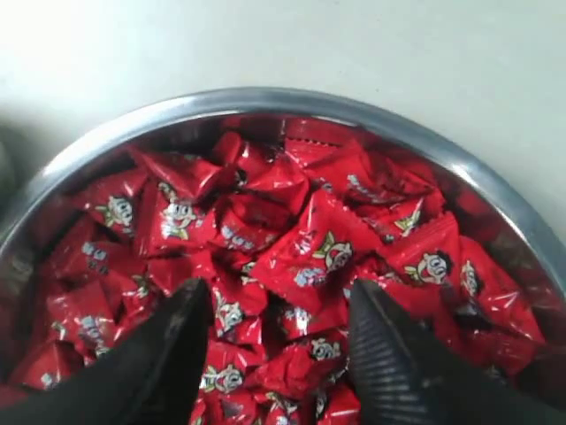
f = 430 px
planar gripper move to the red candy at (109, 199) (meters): left: 0.062; up: 0.014
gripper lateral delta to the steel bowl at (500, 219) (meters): right: 0.066
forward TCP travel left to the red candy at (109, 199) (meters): 0.049
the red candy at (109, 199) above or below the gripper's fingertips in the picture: above
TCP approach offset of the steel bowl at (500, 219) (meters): 0.019
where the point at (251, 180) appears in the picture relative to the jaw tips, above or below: above
